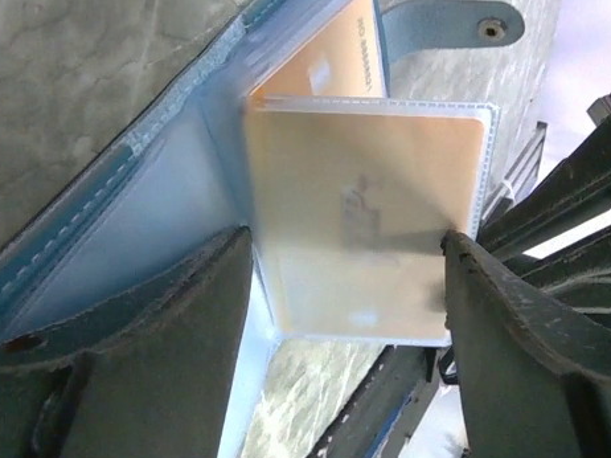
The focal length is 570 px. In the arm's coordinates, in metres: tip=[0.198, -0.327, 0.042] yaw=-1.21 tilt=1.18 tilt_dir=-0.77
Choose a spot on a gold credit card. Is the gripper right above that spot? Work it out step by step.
Gold credit card: at (365, 179)
Where the gripper would land: (346, 240)
Error right in the image ≈ 0.001 m
Error up in the image ≈ 0.019 m
Image right, in the arm's axes = (cos(yaw), sin(yaw)) = (cos(-1.21), sin(-1.21)) = (0.353, -0.936)
Image up, in the arm's axes = (-sin(yaw), cos(yaw)) = (0.936, 0.353)
Move = error right · image right + error up · image up = 0.001 · (0.353, -0.936) + 0.019 · (0.936, 0.353) = (0.018, 0.006) m
New position = tip + move = (0.198, -0.327) + (0.018, 0.006) = (0.216, -0.321) m
Distance to move = √(0.018² + 0.006²) = 0.019 m
Lined up (within 0.02 m)? 0.019 < 0.02, so yes
